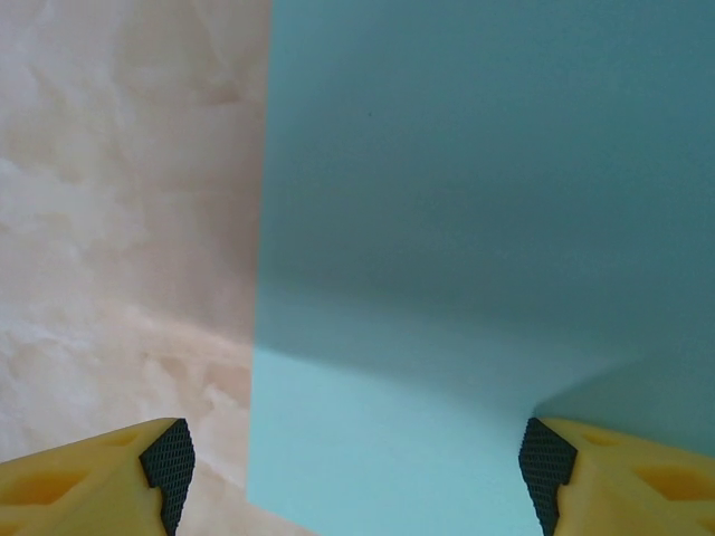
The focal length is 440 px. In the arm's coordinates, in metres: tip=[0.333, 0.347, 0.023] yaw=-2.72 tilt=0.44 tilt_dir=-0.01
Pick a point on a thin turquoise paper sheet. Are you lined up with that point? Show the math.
Thin turquoise paper sheet: pixel (487, 217)
Going straight down, the gripper lands at: (380, 408)
Error right in the image ~ 0.022 m
Error up in the image ~ 0.046 m
Image right, in the arm's axes = (cos(yaw), sin(yaw)) = (cos(-2.72), sin(-2.72)) = (-0.912, -0.409)
Image up, in the arm's axes = (-sin(yaw), cos(yaw)) = (0.409, -0.912)
Move = error right * image right + error up * image up = 0.022 * (-0.912, -0.409) + 0.046 * (0.409, -0.912) = (-0.001, -0.051) m
New position = tip + move = (0.333, 0.347) + (-0.001, -0.051) = (0.332, 0.296) m
Distance to move = sqrt((-0.001)**2 + (-0.051)**2) = 0.051 m
Lined up (within 0.02 m)? 0.051 >= 0.02, so no
